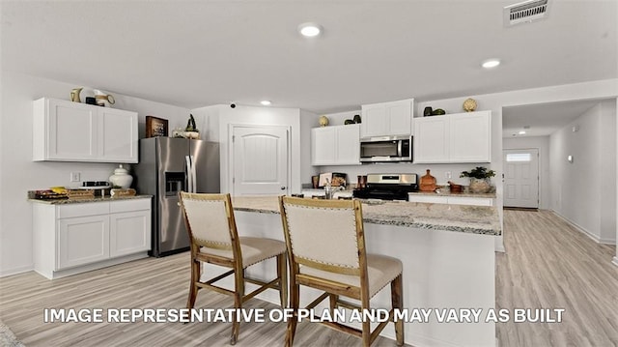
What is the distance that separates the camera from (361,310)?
4.90ft

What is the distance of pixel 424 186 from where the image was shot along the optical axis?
455cm

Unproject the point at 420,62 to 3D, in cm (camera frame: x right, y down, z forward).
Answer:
(110, -109, 296)

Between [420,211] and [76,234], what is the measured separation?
3535mm

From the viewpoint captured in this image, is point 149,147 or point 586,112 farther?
point 586,112

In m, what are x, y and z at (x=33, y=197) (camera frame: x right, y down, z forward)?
(-3.10, 0.27, 3.39)

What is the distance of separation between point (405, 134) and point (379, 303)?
3019mm

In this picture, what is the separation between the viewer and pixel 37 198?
336 cm

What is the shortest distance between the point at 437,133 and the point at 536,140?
630 centimetres

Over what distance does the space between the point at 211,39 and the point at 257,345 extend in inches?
90.4

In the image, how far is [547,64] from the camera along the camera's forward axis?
3.00m

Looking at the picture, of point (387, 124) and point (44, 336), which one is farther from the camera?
point (387, 124)

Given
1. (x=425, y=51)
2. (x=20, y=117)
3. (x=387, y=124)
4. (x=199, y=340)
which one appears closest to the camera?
(x=199, y=340)

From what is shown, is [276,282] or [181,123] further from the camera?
[181,123]

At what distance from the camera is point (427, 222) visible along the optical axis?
1.53 meters

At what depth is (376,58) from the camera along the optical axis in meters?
2.87

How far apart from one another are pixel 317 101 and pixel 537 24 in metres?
2.87

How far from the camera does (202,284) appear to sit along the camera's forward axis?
2133mm

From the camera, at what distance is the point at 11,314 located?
2381mm

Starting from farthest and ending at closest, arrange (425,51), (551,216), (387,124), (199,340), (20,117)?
(551,216) → (387,124) → (20,117) → (425,51) → (199,340)

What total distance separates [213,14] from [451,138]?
3405 mm

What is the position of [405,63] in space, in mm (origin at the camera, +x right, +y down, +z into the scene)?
(952, -1090, 2990)

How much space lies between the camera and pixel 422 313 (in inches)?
73.3
